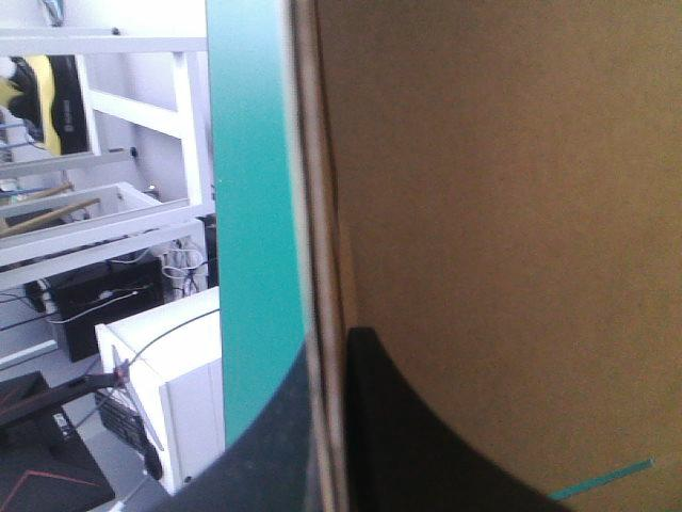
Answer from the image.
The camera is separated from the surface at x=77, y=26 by 8.5ft.
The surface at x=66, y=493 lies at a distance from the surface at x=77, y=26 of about 7.0ft.
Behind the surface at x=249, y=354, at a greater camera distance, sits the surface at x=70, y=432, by 3.2ft.
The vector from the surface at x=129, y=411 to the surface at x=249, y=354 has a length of 4.4ft.
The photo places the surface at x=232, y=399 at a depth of 2.0ft.
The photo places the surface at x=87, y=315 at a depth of 6.7ft.
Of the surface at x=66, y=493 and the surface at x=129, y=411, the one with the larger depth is the surface at x=129, y=411.
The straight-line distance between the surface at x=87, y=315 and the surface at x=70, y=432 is 2.0ft.
